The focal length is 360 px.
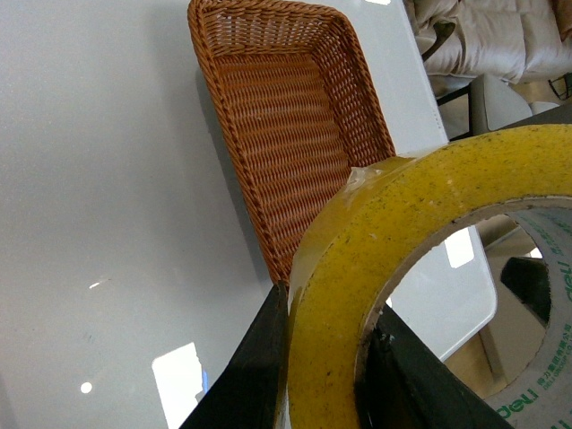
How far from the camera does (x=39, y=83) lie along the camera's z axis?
329 mm

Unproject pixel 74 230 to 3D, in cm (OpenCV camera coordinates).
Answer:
(-19.0, 1.4, 31.9)

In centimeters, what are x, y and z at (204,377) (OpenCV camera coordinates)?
(-8.0, 16.1, 35.0)

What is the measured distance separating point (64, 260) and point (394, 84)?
0.562 m

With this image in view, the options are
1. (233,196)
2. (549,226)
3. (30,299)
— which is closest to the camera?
(549,226)

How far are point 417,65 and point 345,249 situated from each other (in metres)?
0.713

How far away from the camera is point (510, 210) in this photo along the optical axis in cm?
7.6

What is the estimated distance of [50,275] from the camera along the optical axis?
301mm

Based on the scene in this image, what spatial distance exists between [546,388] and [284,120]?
389mm

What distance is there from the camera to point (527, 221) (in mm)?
115

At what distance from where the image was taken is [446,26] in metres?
1.042

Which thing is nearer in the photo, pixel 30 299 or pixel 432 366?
pixel 432 366

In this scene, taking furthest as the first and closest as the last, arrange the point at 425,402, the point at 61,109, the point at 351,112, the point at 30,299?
the point at 351,112, the point at 61,109, the point at 30,299, the point at 425,402

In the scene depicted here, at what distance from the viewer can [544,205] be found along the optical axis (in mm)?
76

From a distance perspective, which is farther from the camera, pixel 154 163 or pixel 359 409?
pixel 154 163

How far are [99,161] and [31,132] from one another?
0.058 m

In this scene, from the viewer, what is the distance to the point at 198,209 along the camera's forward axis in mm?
383

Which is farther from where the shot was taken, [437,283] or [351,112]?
[437,283]

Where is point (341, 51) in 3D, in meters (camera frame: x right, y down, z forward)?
(0.075, -0.222, 0.490)

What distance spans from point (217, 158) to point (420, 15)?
2.893 ft

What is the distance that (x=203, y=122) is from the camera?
40.7cm

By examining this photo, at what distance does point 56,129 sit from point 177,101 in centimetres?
12.3

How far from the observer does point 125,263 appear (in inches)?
13.20
